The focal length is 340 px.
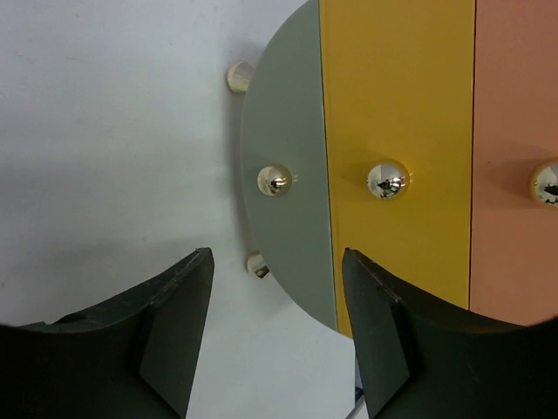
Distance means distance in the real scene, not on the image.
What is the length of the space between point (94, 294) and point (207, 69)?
0.17 metres

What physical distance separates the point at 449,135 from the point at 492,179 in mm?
27

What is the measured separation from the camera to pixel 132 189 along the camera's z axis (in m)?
0.21

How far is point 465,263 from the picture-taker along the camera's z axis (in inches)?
6.75

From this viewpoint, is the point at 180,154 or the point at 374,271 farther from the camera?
the point at 180,154

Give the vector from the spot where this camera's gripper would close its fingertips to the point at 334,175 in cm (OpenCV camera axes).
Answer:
(3.4, -4.0, 5.2)

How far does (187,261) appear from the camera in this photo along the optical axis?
4.98 inches

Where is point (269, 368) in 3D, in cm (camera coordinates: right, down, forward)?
(-0.6, 15.5, 33.0)

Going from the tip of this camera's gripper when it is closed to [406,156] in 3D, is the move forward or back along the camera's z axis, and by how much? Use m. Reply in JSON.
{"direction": "forward", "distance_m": 0.025}

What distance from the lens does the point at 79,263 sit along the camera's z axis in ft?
0.62

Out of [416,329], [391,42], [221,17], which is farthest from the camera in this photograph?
[221,17]

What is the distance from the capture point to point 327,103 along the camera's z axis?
194 mm

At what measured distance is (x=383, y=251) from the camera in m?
0.20

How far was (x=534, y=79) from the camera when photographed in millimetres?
138

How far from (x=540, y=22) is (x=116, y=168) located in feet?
0.71

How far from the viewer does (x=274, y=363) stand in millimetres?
336

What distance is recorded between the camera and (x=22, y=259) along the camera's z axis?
0.17 metres

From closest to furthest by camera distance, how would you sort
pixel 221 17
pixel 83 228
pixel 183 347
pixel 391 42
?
pixel 183 347, pixel 391 42, pixel 83 228, pixel 221 17

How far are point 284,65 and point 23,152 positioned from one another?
14.7cm

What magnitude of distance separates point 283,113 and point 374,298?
0.15m

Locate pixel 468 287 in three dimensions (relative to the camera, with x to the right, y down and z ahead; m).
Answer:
(0.098, 0.041, 0.174)

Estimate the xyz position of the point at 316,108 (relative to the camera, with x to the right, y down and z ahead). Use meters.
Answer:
(0.023, -0.058, 0.199)

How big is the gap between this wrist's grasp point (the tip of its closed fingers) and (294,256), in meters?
0.09

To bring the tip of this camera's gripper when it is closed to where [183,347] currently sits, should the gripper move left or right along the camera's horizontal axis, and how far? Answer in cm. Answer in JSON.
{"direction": "left", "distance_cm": 2.8}

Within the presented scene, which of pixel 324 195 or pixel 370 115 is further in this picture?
pixel 324 195

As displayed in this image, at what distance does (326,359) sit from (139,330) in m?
0.39

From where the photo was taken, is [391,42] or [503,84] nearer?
[503,84]
